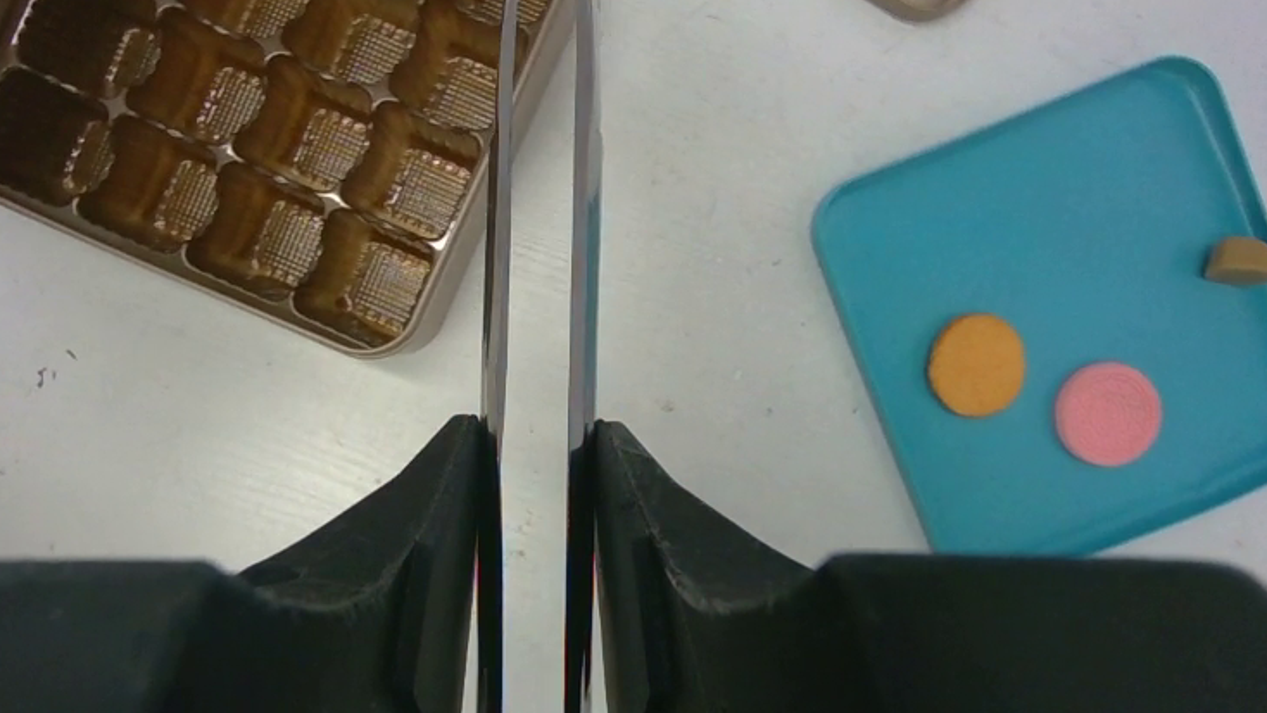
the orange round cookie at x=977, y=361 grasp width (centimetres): 4.1
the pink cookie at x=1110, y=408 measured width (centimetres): 4.6
